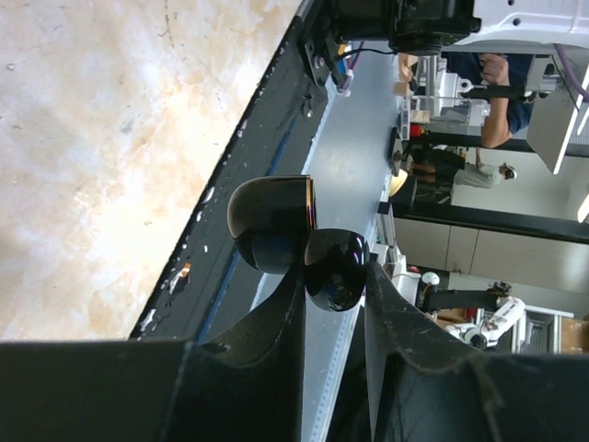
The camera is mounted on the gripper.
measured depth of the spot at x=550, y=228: 3826 mm
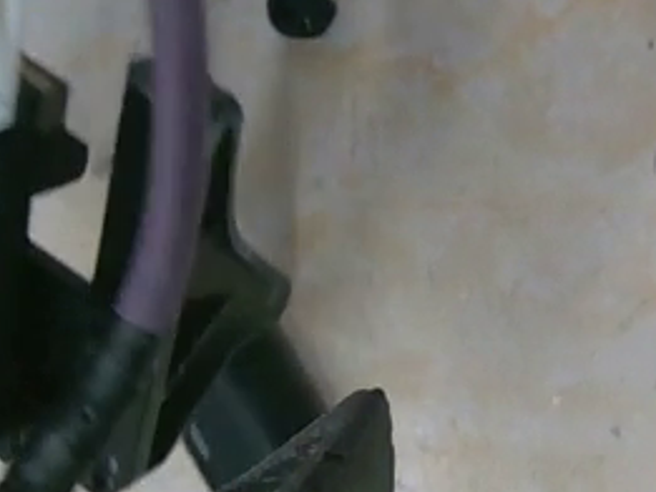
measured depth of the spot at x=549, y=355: 287 mm
